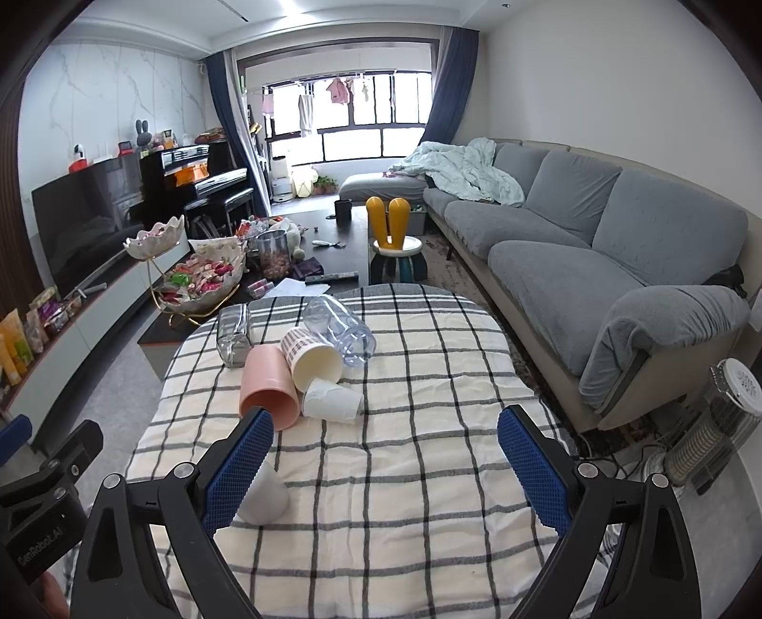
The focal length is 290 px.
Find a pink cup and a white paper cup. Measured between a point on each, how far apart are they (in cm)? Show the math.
Pink cup: pixel (268, 387), depth ~ 29.6 cm
White paper cup: pixel (310, 357), depth ~ 35.2 cm
Difference in the image plane ~ 4.5 cm
Depth difference = 35.2 - 29.6 = 5.6 cm
Distance = sqrt(difference in the image plane**2 + depth difference**2) = sqrt(4.5**2 + 5.6**2) = 7.2 cm
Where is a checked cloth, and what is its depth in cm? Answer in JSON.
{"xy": [408, 514], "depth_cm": 24.5}
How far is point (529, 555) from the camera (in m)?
0.190
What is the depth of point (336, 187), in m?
4.211
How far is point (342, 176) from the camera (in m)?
4.218
